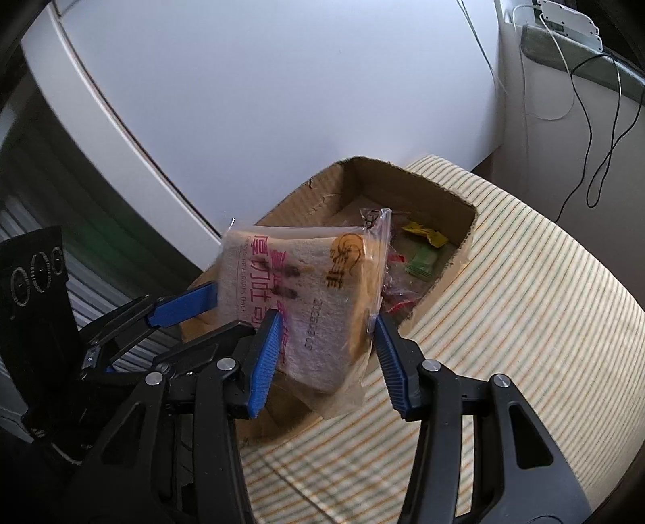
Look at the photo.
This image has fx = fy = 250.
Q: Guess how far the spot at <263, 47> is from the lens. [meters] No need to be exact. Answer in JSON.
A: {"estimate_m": 0.16}
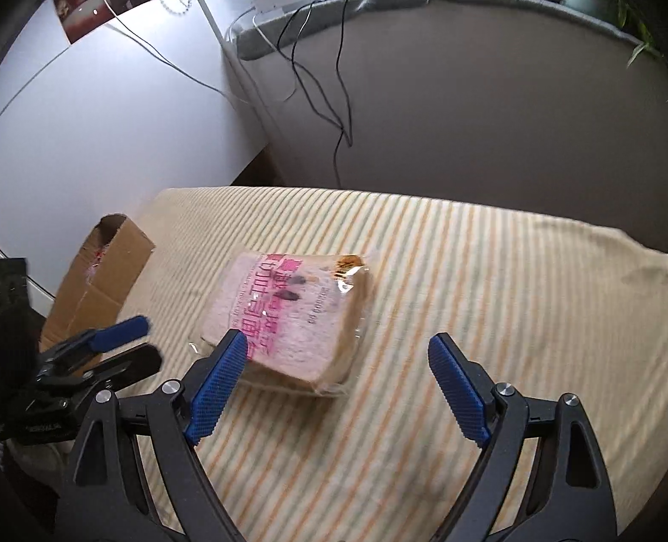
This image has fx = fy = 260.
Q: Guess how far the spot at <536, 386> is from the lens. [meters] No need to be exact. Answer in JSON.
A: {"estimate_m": 0.11}
